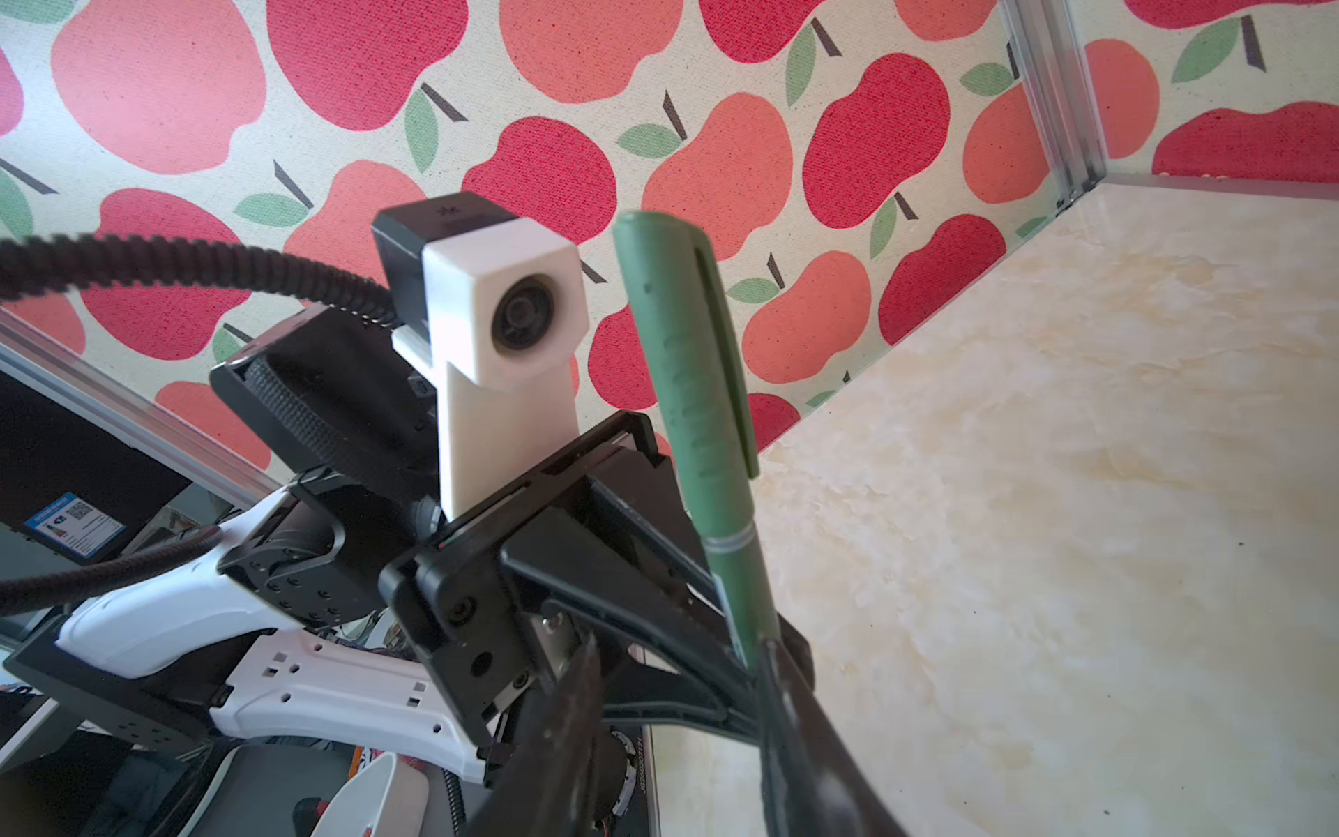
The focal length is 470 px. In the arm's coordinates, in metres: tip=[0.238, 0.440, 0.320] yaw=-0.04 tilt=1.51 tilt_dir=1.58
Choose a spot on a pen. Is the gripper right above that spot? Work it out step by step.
Pen: pixel (667, 259)
Going straight down, the gripper lands at: (723, 706)
Gap right in the image ≈ 0.043 m, ignoring height (the point only appears left of the landing spot because of the viewpoint)
Gap up in the image ≈ 0.018 m
Image right, in the arm's axes = (cos(yaw), sin(yaw)) = (cos(-0.04), sin(-0.04)) = (0.999, -0.040)
Image up, in the arm's axes = (-sin(yaw), cos(yaw)) = (0.040, 0.999)
Move = gap right × image right + gap up × image up = 0.043 × (0.999, -0.040) + 0.018 × (0.040, 0.999) = (0.044, 0.016) m
New position = tip + move = (0.238, 0.440) + (0.044, 0.016) = (0.282, 0.456) m
Distance to move = √(0.044² + 0.016²) = 0.047 m
Lined up (within 0.02 m)? 0.047 ≥ 0.02, so no
